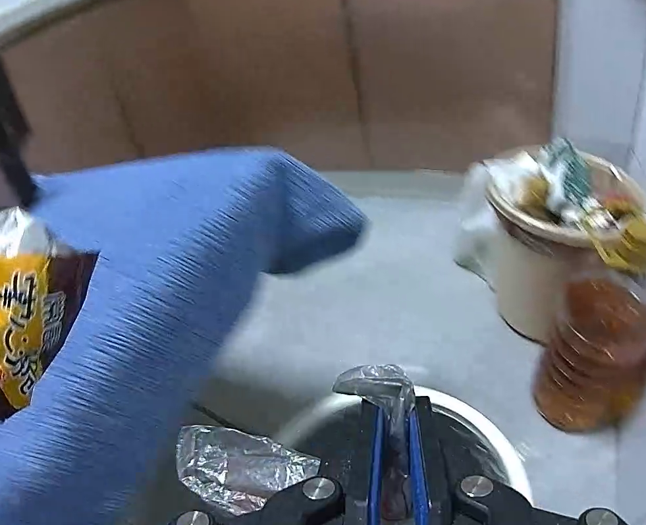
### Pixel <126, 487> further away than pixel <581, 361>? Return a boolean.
False

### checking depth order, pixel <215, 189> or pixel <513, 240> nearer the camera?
Pixel <215, 189>

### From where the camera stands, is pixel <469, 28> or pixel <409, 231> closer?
Pixel <469, 28>

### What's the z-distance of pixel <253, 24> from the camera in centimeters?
89.4cm

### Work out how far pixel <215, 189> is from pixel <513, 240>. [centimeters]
44.8cm

